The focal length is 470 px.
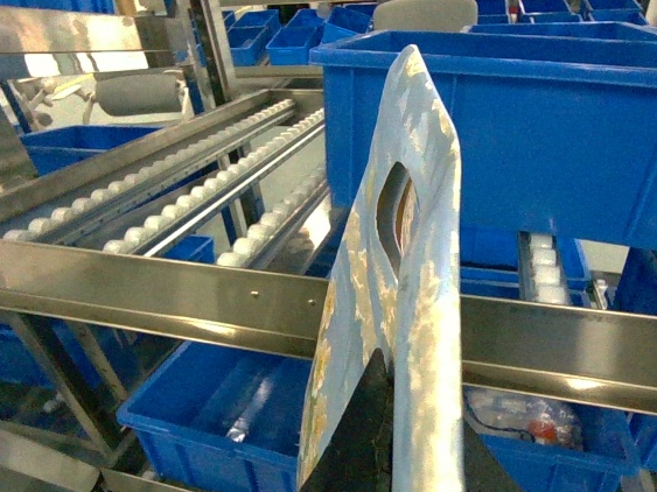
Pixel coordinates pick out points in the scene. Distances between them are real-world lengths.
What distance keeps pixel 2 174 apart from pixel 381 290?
2.422 feet

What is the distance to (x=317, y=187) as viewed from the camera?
732mm

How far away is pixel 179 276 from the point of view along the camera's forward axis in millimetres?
483

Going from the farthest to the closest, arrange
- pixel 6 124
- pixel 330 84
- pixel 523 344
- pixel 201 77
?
pixel 201 77 → pixel 6 124 → pixel 330 84 → pixel 523 344

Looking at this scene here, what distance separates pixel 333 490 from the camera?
0.06m

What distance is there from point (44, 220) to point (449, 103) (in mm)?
536

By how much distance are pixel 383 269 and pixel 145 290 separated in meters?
0.45

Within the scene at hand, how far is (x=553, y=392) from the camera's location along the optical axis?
416 mm

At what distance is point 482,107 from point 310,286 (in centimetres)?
23.9

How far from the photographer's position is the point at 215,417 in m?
1.01

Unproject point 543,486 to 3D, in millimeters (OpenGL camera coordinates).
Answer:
(348, -392, -734)

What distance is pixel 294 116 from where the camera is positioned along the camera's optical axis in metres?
1.34

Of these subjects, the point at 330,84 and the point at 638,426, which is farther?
the point at 638,426

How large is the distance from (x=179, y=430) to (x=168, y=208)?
39.8cm

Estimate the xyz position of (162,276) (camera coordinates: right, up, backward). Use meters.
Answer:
(-0.170, -0.032, -0.490)

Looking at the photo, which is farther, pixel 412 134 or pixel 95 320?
pixel 95 320

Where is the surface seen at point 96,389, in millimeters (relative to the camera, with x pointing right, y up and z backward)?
(-495, -309, -1015)

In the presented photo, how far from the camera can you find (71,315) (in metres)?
0.56

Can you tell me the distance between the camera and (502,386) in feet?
1.42

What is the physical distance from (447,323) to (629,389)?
419 mm

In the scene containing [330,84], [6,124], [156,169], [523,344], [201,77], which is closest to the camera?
[523,344]

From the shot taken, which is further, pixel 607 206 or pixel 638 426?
pixel 638 426

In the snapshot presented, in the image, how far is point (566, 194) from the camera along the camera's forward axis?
468 mm
